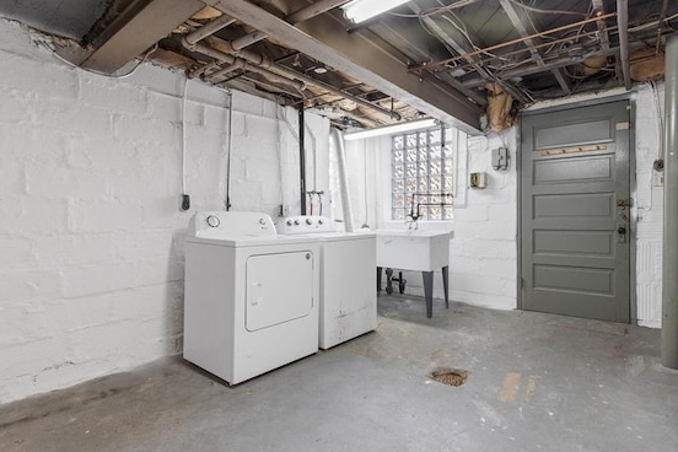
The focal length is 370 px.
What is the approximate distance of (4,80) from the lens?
222 centimetres

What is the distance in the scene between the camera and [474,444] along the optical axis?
5.66 feet

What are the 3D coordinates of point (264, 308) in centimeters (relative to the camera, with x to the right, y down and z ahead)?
(-48, 54, 249)

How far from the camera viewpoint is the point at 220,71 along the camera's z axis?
9.39 feet

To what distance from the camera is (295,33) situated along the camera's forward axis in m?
2.01

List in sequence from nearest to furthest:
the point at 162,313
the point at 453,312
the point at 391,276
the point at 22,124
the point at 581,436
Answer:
the point at 581,436 → the point at 22,124 → the point at 162,313 → the point at 453,312 → the point at 391,276

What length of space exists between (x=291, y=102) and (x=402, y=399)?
2881 millimetres

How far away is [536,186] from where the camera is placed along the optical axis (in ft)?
12.7

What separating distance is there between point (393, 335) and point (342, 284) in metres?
0.68

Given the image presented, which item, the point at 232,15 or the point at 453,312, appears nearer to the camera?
the point at 232,15

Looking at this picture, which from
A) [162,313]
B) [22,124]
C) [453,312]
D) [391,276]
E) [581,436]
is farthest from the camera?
[391,276]

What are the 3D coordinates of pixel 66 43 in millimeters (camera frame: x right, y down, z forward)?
(-1698, -1146, 2381)

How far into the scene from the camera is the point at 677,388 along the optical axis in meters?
2.16

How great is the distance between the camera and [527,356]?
2.71 meters

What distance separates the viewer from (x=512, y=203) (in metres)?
4.03

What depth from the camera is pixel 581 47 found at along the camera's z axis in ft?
8.43

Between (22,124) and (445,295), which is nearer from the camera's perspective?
(22,124)

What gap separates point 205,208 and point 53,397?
1542 mm

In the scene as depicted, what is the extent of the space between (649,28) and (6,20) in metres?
4.02

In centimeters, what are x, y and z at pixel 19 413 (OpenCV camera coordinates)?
(-172, 101, 212)

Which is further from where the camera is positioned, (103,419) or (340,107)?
(340,107)

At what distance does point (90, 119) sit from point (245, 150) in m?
1.19

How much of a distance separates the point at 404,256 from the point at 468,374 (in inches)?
64.8
